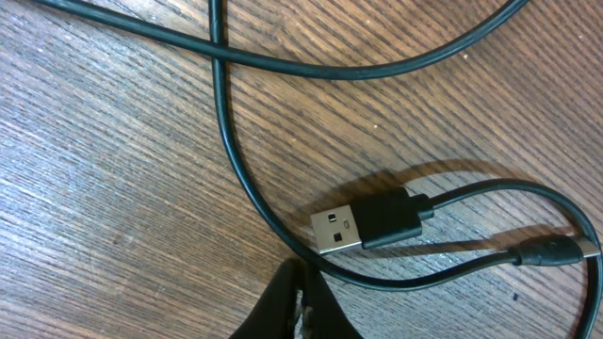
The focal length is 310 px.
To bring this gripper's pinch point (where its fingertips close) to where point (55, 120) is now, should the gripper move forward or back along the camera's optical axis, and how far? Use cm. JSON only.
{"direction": "back", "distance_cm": 1.7}

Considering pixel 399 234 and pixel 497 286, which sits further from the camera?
pixel 497 286

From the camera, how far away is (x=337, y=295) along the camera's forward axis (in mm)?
103

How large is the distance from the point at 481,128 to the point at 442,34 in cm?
3.2

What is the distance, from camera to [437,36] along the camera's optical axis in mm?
87

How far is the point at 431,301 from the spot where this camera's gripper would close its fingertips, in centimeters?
5.1

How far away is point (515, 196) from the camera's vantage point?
10.3cm

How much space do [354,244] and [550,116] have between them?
76 millimetres

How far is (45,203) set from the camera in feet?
0.271

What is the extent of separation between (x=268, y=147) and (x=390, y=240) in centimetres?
4.5

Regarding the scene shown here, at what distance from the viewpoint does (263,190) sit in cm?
9.0

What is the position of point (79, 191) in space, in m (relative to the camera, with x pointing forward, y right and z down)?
(0.083, -0.061, 0.006)

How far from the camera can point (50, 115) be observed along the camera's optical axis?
0.078m

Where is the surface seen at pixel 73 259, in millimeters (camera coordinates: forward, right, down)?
(87, -66, 26)

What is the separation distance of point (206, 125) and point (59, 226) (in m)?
0.050

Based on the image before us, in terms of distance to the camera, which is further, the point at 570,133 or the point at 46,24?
the point at 570,133

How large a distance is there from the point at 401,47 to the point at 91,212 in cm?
9.9

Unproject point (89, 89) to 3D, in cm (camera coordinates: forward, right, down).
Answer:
(7.8, -5.4, -2.1)

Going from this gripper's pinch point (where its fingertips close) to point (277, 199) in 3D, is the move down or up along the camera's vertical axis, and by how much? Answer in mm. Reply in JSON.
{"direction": "up", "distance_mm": 25}

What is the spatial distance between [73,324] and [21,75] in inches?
2.85

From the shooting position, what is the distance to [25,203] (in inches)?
3.22

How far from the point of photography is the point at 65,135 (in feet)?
0.260

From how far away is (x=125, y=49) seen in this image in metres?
0.077

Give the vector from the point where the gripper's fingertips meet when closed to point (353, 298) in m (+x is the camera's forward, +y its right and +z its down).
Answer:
(0.009, 0.019, 0.010)

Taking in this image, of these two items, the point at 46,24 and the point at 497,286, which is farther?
the point at 497,286
